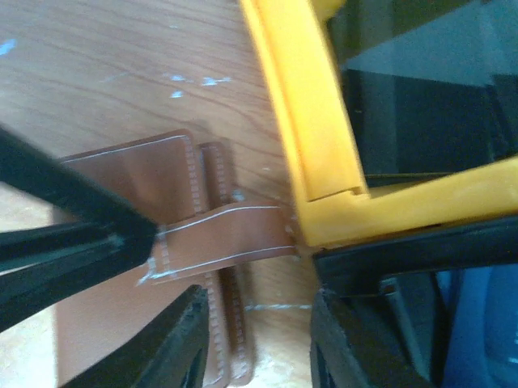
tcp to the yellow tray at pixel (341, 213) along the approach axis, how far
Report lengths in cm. 1.4
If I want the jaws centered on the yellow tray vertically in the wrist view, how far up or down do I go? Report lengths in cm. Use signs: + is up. +2.3
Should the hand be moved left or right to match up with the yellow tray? right
